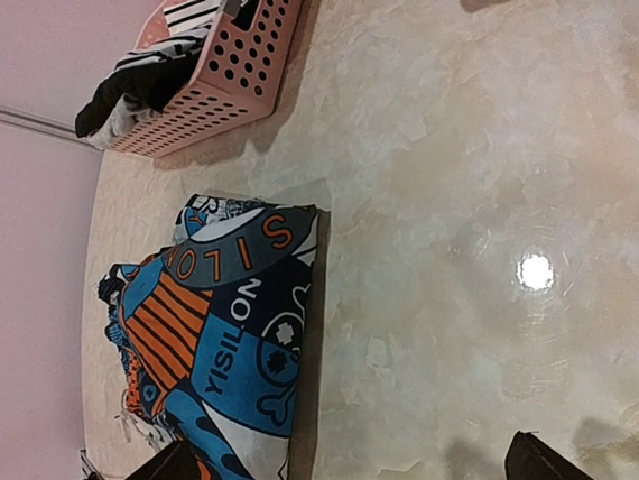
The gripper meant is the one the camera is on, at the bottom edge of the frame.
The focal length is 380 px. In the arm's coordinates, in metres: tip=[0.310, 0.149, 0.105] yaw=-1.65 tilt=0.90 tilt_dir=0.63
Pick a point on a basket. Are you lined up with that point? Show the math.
Basket: pixel (241, 79)
Spot straight below the gripper: (481, 408)
Gap right in the picture ~ -0.146 m
Gap up in the picture ~ 0.235 m
Picture right, in the arm's axes = (cos(yaw), sin(yaw)) = (cos(-1.65), sin(-1.65)) = (-0.079, -0.997)
Picture up, in the arm's axes = (-sin(yaw), cos(yaw)) = (0.997, -0.079)
Move = gap right * picture right + gap up * picture up = -0.146 * (-0.079, -0.997) + 0.235 * (0.997, -0.079) = (0.246, 0.127) m
Goal = tip + move = (0.310, 0.149) + (0.246, 0.127) = (0.556, 0.276) m
Distance to move = sqrt(0.246**2 + 0.127**2) = 0.277 m
Lined up (within 0.02 m)? 0.277 >= 0.02, so no
